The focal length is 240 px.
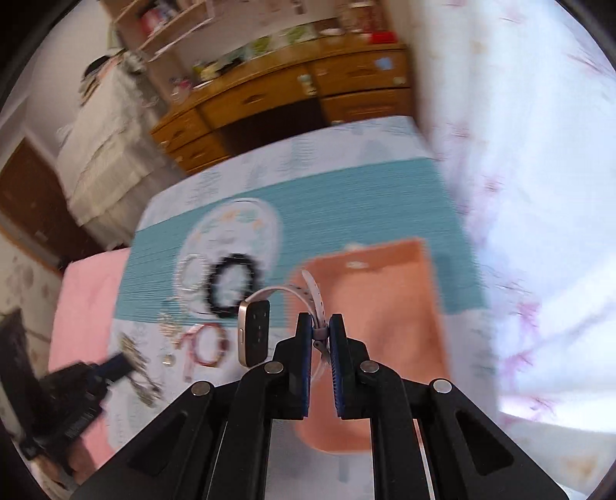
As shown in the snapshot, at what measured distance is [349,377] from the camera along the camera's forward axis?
7.7 centimetres

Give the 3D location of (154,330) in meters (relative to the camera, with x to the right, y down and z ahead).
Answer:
(-0.289, 0.124, 0.336)

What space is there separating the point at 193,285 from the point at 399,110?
1.076 m

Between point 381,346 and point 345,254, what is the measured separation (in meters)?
0.110

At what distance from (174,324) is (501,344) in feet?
1.532

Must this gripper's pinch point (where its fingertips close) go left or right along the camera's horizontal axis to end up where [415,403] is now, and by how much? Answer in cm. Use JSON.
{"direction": "right", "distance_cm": 3.2}

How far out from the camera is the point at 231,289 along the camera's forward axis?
328mm

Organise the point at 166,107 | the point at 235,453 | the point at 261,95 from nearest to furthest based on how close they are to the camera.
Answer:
the point at 235,453 → the point at 261,95 → the point at 166,107

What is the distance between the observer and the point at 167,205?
512 mm

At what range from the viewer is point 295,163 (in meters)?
0.427

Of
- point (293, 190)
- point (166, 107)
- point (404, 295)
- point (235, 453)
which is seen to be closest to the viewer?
point (235, 453)

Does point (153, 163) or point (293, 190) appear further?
point (153, 163)

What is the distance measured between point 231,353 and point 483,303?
32.4 cm

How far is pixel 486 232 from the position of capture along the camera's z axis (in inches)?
16.40

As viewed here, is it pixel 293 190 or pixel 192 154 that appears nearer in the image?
pixel 293 190

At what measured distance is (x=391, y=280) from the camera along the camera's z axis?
0.270 meters

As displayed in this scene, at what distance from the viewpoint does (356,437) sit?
0.190 metres

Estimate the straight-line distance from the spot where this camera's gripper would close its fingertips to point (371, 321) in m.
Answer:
0.143

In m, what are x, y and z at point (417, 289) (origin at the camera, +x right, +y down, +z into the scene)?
(0.118, 0.033, 0.255)

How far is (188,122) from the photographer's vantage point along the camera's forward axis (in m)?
0.978

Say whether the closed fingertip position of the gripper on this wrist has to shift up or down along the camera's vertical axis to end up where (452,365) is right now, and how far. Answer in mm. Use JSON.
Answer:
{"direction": "down", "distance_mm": 77}

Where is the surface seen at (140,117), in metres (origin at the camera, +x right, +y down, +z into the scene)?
(-1.161, -0.951, 1.002)

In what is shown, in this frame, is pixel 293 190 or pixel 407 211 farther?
pixel 293 190

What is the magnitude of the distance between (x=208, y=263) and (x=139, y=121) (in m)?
1.494

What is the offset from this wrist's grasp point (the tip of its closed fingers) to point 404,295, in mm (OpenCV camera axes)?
(100, 3, 129)

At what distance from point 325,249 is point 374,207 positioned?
3.74 inches

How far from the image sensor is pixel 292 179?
1.333 ft
